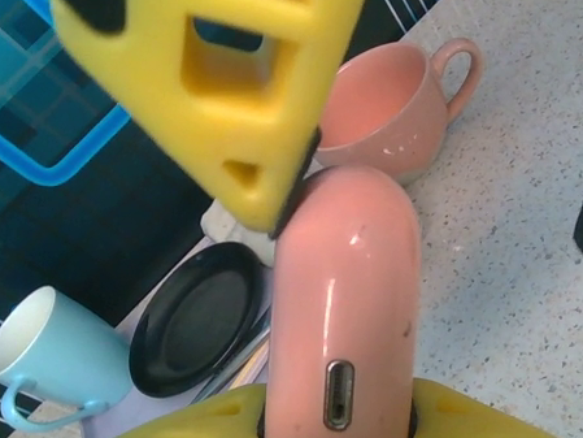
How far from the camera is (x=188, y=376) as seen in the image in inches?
16.02

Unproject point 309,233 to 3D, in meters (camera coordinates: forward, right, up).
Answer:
(0.062, 0.002, -0.002)

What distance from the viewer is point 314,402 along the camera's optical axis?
6.1 centimetres

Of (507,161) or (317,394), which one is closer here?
(317,394)

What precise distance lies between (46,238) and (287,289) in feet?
1.644

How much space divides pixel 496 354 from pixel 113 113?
396 mm

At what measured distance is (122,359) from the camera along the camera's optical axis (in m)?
0.464

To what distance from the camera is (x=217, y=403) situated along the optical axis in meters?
0.077

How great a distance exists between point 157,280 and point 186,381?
0.189 m

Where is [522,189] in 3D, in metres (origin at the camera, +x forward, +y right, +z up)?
(0.337, 0.159, 0.021)

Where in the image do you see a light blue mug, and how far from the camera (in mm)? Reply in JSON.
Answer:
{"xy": [48, 351], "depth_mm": 410}

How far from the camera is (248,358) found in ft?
1.236

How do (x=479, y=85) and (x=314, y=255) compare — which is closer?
(x=314, y=255)

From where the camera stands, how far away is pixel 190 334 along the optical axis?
1.462 feet

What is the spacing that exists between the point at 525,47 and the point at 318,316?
0.448m

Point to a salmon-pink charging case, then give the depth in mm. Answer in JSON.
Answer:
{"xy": [338, 333], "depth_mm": 60}

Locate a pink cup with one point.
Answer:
[381, 111]

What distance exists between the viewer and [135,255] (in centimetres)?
54.9

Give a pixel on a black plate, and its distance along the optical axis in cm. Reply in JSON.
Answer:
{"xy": [192, 319], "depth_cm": 45.7}

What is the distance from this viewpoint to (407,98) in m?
0.421

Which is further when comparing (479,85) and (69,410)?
(69,410)
